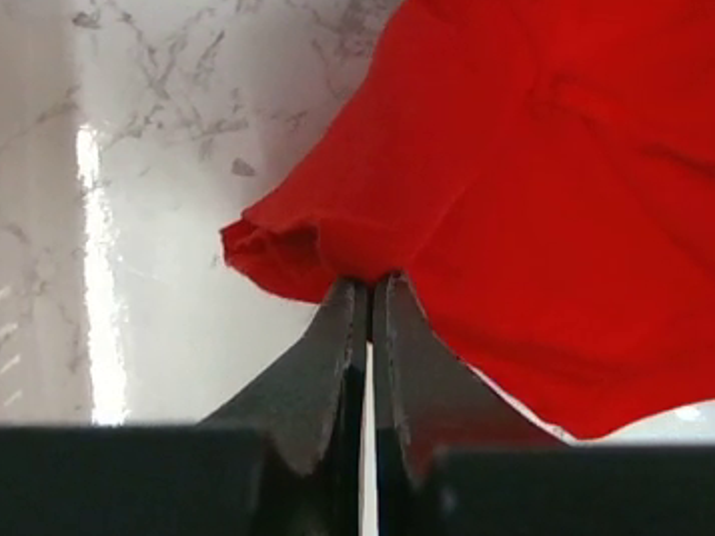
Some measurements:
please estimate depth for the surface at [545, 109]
0.341 m
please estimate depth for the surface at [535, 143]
0.346 m
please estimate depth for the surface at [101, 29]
0.308 m
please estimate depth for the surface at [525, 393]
0.365 m
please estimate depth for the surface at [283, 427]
0.080 m
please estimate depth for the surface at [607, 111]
0.345 m
